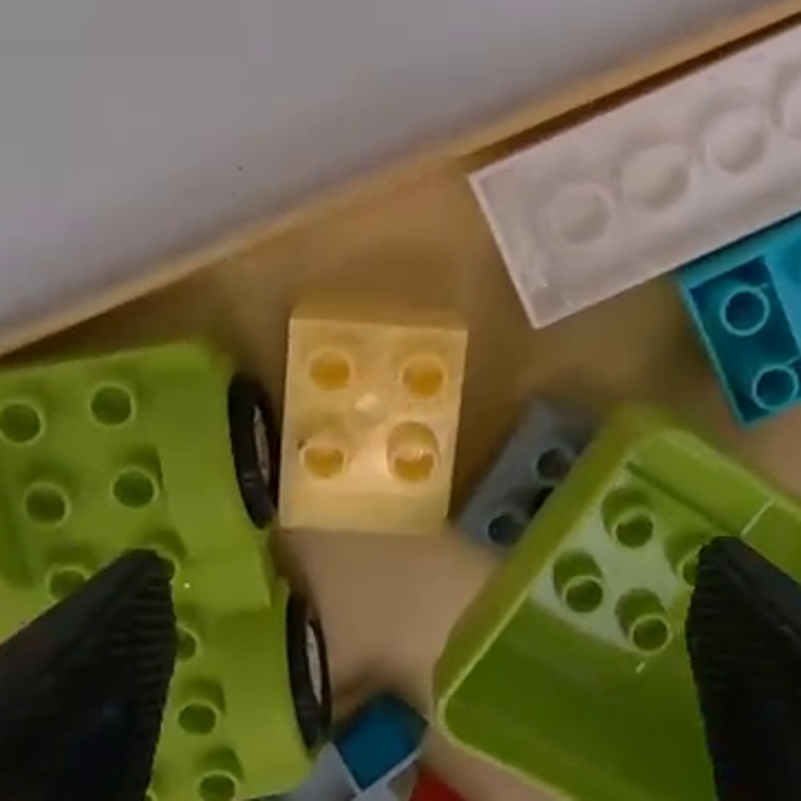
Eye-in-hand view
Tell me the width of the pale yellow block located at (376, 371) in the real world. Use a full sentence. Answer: The breadth of the pale yellow block located at (376, 371) is about 1.3 in.
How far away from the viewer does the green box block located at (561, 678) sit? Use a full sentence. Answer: The green box block located at (561, 678) has a depth from the camera of 6.2 in.
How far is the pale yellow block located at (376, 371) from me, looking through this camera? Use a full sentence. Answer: The pale yellow block located at (376, 371) is at a depth of 6.3 in.
